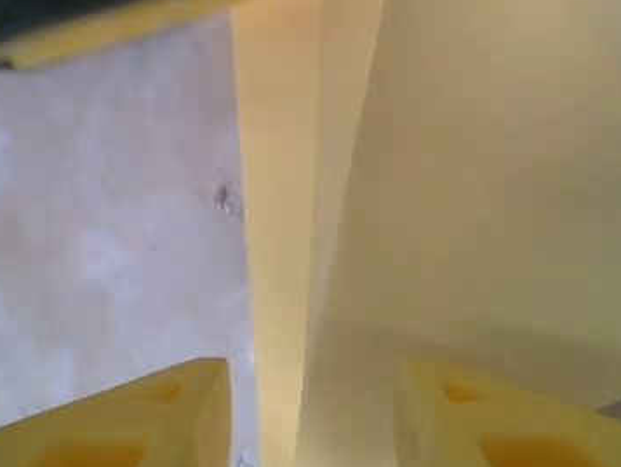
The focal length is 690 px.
Question: How much more forward travel do the fingers need to be level with the paper near (531,234) (m)?
Answer: 0.022 m

Question: is the paper near (531,234) left of the jaws
Write 1 for yes and 0 for no.
Answer: 0

Question: In the eye-in-hand camera, how far vertically is the paper near (531,234) from the gripper's approach line (m)?
Answer: Up: 0.011 m

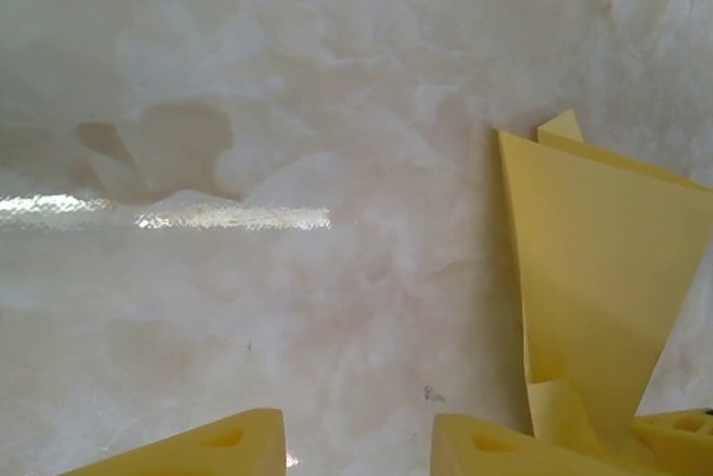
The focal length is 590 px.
Question: How much more forward travel do the fingers need to be level with the paper near (589,269) (m)?
Answer: 0.121 m

Question: is the paper near (589,269) left of the jaws
Write 1 for yes and 0 for no.
Answer: 0

